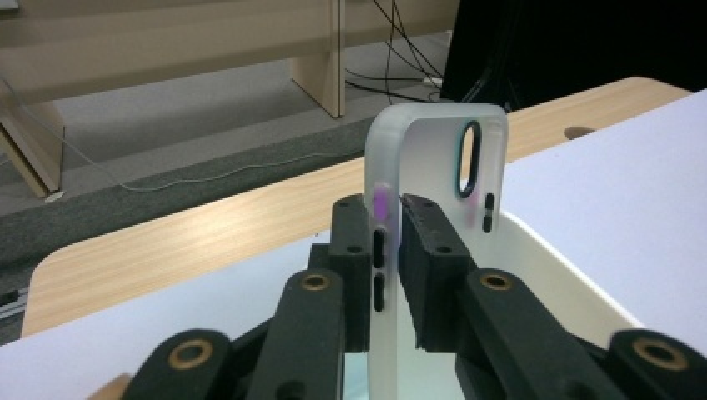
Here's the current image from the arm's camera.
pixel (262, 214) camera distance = 321 mm
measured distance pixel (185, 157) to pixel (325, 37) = 765 mm
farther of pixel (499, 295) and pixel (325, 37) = Pixel (325, 37)
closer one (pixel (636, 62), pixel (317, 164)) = Pixel (636, 62)
